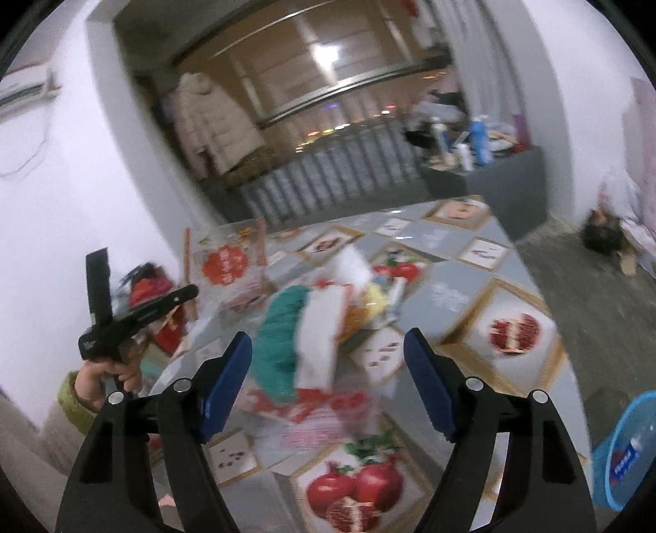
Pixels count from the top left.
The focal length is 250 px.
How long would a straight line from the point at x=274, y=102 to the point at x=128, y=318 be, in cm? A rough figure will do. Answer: 253cm
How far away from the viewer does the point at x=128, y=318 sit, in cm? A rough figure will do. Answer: 20cm
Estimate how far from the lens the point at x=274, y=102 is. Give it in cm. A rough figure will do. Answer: 204cm
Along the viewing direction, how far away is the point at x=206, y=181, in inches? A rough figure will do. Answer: 68in
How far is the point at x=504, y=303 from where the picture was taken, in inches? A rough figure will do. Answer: 9in
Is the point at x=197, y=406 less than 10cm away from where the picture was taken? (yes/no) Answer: yes
